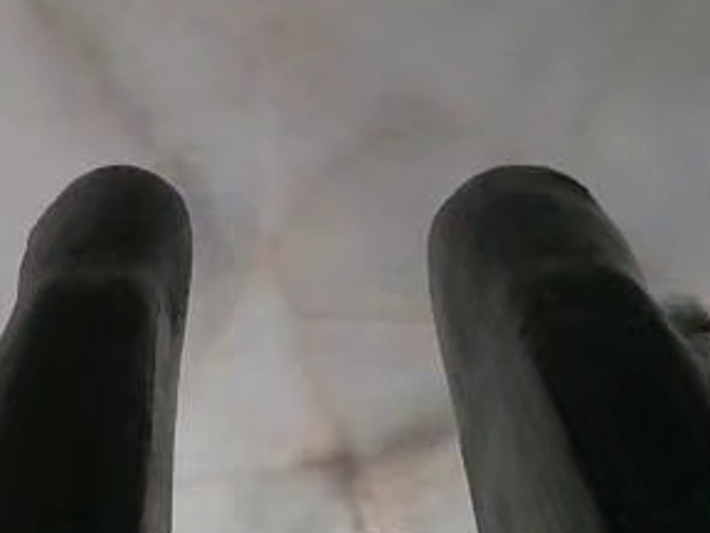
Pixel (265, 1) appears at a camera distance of 61.5 cm.
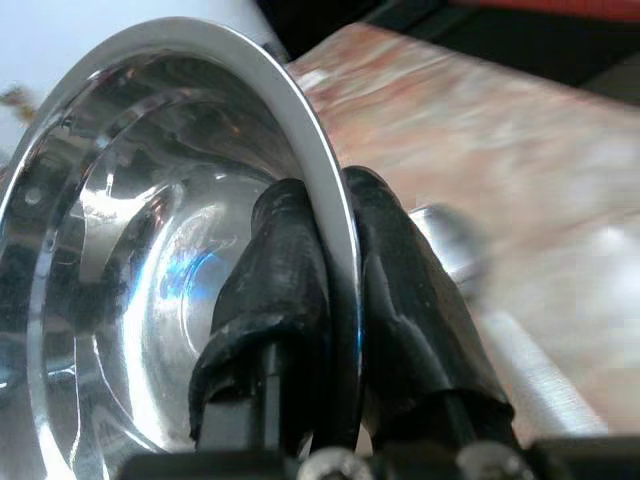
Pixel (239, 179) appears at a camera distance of 12.8 cm.
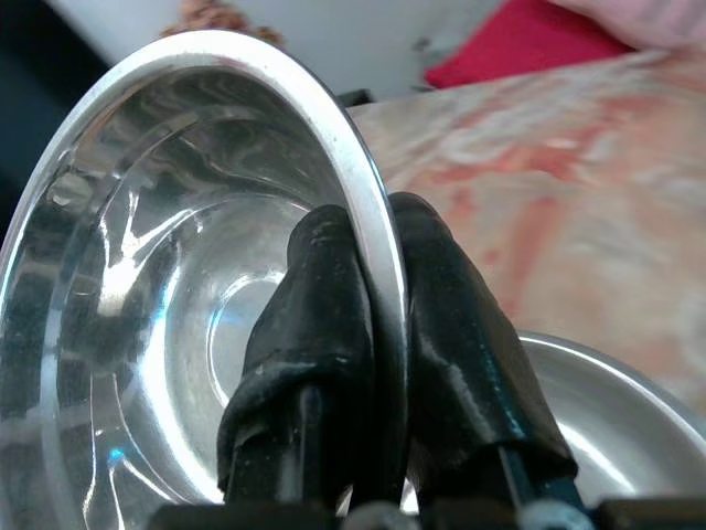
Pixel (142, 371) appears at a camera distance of 15.2 cm.
